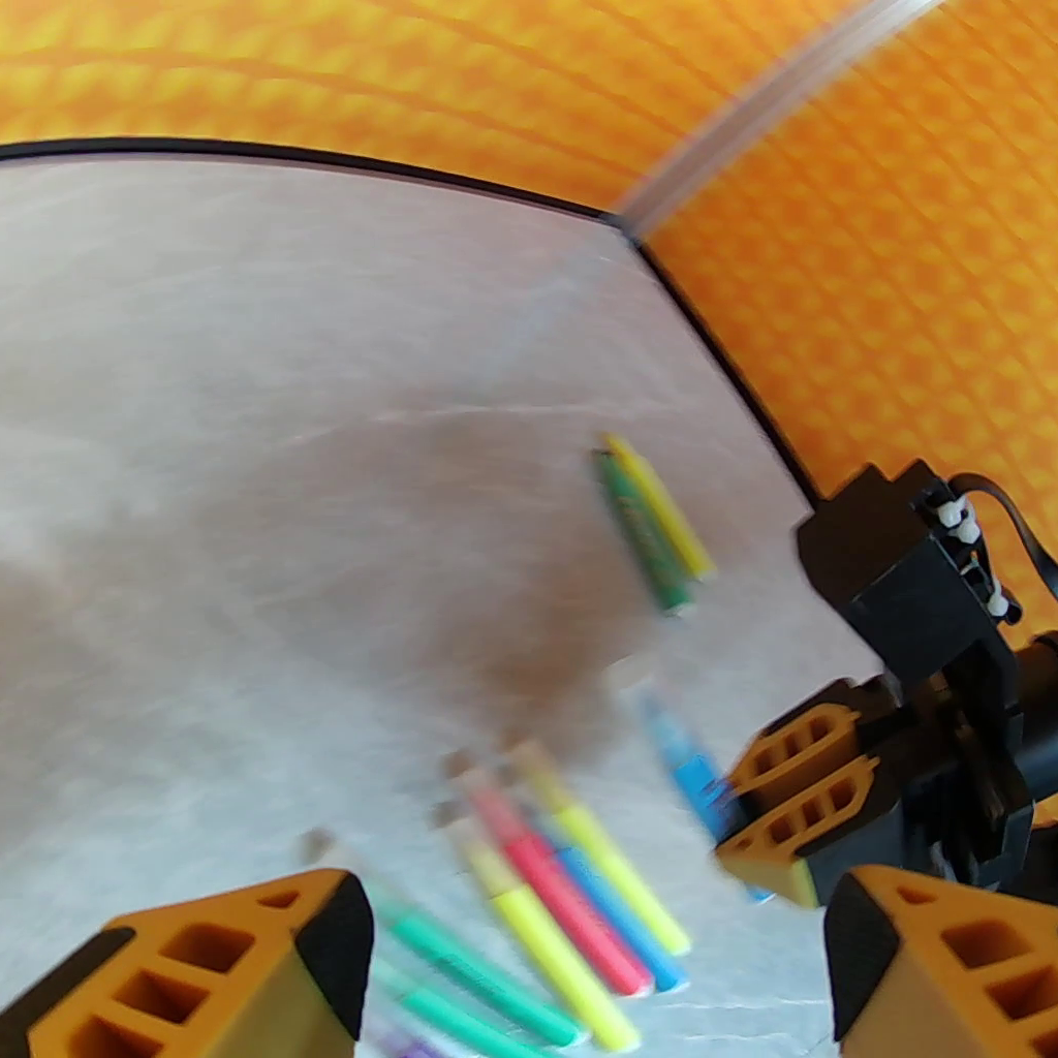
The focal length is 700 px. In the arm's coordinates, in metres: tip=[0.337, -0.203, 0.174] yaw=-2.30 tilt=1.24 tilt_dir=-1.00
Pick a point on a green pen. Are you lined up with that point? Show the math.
Green pen: at (399, 912)
Going straight down, the gripper lands at: (253, 928)
Error right in the picture ≈ 0.053 m
Error up in the picture ≈ 0.016 m
Picture right, in the arm's axes = (cos(yaw), sin(yaw)) = (cos(-2.30), sin(-2.30)) = (-0.666, -0.746)
Picture up, in the arm's axes = (-sin(yaw), cos(yaw)) = (0.746, -0.666)
Move = error right × picture right + error up × picture up = 0.053 × (-0.666, -0.746) + 0.016 × (0.746, -0.666) = (-0.023, -0.050) m
Target = tip + move = (0.337, -0.203) + (-0.023, -0.050) = (0.314, -0.253) m
Length of the move = √((-0.023)² + (-0.050)²) = 0.055 m
Lined up (within 0.02 m)? 0.055 ≥ 0.02, so no
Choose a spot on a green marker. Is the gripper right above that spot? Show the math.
Green marker: at (651, 549)
Going straight down, the gripper lands at: (253, 928)
Error right in the picture ≈ 0.198 m
Error up in the picture ≈ 0.252 m
Picture right, in the arm's axes = (cos(yaw), sin(yaw)) = (cos(-2.30), sin(-2.30)) = (-0.666, -0.746)
Picture up, in the arm's axes = (-sin(yaw), cos(yaw)) = (0.746, -0.666)
Move = error right × picture right + error up × picture up = 0.198 × (-0.666, -0.746) + 0.252 × (0.746, -0.666) = (0.056, -0.316) m
Target = tip + move = (0.337, -0.203) + (0.056, -0.316) = (0.393, -0.519) m
Length of the move = √(0.056² + (-0.316)²) = 0.321 m
Lined up (within 0.02 m)? 0.321 ≥ 0.02, so no
